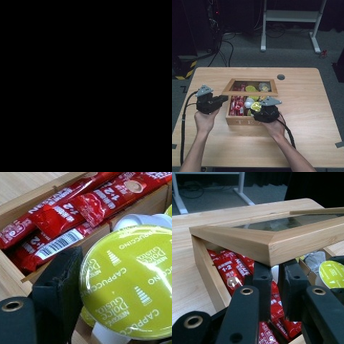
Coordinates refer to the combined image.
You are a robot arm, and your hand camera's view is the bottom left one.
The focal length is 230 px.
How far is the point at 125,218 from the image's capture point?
0.157 m

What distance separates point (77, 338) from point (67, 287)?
0.045 meters

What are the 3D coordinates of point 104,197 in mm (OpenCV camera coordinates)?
(14, -45, 170)

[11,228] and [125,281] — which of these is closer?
[125,281]

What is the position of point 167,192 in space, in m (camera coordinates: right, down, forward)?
(0.072, -0.058, 0.193)

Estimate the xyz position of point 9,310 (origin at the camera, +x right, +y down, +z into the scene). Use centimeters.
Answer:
(-2.1, 1.5, 6.7)

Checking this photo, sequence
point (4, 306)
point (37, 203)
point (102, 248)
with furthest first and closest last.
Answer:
point (37, 203), point (102, 248), point (4, 306)

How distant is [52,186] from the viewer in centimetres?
20.5

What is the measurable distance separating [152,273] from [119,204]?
0.104 metres

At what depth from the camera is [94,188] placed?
7.86 inches

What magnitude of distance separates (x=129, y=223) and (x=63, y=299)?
9.4 cm

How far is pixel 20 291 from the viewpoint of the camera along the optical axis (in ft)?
0.450

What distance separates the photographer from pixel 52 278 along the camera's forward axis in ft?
0.246

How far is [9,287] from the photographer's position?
14.1cm

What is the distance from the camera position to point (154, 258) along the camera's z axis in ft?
0.264

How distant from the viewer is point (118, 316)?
7.2cm

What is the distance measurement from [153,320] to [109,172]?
16.6 cm

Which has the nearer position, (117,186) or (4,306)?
(4,306)

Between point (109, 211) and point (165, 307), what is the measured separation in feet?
0.358

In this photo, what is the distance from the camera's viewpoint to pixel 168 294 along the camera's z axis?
0.071 m

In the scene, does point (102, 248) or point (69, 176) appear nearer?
point (102, 248)

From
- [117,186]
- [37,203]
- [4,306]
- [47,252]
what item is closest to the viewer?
[4,306]

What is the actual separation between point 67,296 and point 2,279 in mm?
82
